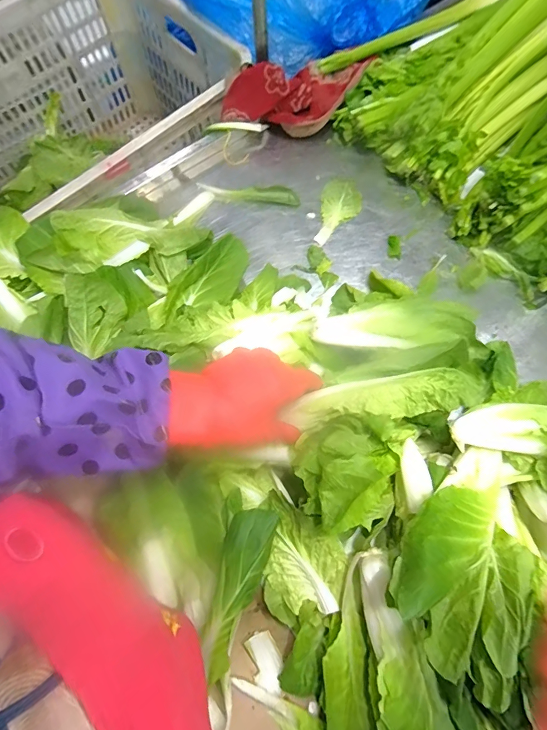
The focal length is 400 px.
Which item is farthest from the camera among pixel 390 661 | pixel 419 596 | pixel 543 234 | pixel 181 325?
pixel 543 234

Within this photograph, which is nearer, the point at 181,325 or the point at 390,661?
the point at 390,661

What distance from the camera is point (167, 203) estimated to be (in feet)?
1.960

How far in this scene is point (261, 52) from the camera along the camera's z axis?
1.898 feet

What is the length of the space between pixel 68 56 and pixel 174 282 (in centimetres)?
67.0

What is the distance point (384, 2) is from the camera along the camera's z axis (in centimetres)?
64.5

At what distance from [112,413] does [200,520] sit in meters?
0.173

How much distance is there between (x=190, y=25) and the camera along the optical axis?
70.3cm

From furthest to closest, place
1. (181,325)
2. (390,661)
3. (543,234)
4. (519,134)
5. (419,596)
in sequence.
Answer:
(519,134) > (543,234) > (181,325) > (390,661) > (419,596)

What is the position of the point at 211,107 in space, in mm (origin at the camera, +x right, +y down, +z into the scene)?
(-98, -412, 644)

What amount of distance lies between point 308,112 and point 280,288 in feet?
0.962

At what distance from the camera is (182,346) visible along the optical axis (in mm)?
420

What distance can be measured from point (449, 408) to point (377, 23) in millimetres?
670

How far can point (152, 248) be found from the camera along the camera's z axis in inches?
19.73

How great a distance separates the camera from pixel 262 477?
0.429m

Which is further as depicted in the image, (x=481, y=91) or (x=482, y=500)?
(x=481, y=91)

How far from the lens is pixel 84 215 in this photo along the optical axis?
50.3cm

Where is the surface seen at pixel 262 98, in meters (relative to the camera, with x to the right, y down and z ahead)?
(-0.016, -0.386, 0.584)

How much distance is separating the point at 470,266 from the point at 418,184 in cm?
15.4

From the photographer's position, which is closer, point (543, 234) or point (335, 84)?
point (543, 234)

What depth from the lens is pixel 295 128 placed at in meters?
0.608

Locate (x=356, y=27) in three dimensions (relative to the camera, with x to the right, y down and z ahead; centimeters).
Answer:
(13.4, -54.5, 65.1)

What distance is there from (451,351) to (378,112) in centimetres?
38.8
